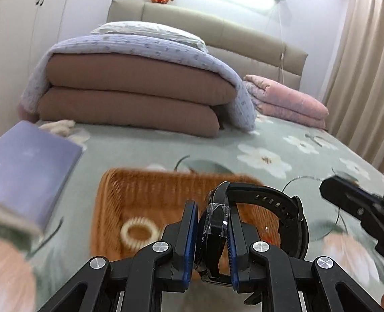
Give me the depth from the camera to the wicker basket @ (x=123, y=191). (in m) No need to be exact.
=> 0.32 m.
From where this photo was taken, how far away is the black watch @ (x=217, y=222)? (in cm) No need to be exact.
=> 10 cm.
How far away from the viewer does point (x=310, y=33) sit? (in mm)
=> 1697 mm.
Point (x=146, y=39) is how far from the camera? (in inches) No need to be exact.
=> 21 in.
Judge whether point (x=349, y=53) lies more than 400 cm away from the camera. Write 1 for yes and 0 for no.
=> 0
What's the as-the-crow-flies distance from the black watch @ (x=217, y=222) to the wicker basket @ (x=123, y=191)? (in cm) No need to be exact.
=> 26 cm.
